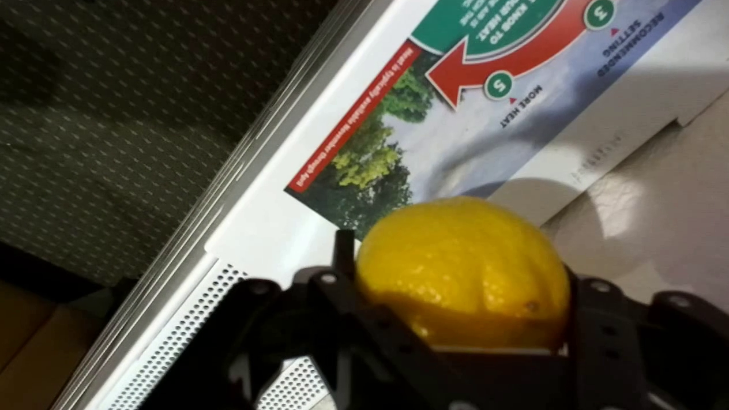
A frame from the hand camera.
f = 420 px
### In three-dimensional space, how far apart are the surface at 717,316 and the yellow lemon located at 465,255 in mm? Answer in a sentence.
The segment joining the surface at 717,316 and the yellow lemon located at 465,255 has a length of 67 mm.

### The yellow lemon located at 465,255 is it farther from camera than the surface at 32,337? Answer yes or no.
No.

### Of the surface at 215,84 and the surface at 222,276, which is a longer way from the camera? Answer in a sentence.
Between the surface at 215,84 and the surface at 222,276, the greater distance from the camera belongs to the surface at 215,84.

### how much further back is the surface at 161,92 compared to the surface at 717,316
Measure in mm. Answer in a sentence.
In this image, the surface at 161,92 is behind the surface at 717,316 by roughly 642 mm.

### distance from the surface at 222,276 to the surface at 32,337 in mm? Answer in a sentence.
The distance from the surface at 222,276 to the surface at 32,337 is 794 mm.

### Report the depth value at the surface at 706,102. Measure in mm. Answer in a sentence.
The surface at 706,102 lies at roughly 172 mm from the camera.

